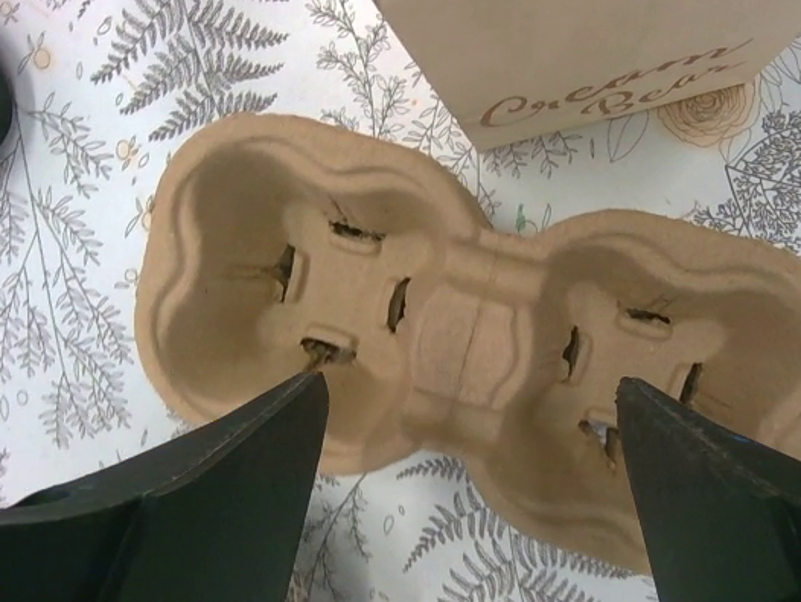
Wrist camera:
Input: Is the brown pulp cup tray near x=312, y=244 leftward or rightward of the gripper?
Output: Left.
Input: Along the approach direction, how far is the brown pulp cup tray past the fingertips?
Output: 0.081 metres.
